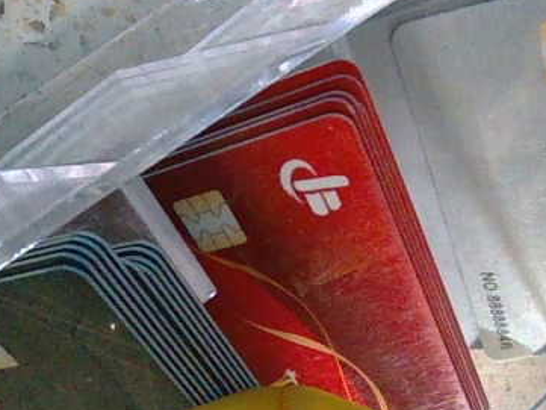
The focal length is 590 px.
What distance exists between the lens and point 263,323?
0.101m

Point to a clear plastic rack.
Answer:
(165, 64)

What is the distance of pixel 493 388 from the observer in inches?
9.47

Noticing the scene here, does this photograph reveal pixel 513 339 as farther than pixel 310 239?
Yes

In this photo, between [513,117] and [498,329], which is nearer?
[513,117]

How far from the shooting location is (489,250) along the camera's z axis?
0.396 feet

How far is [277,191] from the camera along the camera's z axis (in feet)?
0.282

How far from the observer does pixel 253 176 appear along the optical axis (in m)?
0.085

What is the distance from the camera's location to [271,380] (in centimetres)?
10.9

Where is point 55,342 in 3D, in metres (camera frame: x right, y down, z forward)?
(-0.030, 0.019, 0.081)

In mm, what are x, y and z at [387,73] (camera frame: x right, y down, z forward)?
(20, -23, 103)

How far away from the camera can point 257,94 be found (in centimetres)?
8.0

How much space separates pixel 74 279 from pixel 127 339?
0.012 meters

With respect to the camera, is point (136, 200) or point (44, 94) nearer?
point (136, 200)

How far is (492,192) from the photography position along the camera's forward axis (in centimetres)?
11.1

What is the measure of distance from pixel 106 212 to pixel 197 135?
1.6cm

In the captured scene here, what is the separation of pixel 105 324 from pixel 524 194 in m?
0.077

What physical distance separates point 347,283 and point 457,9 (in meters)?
0.046
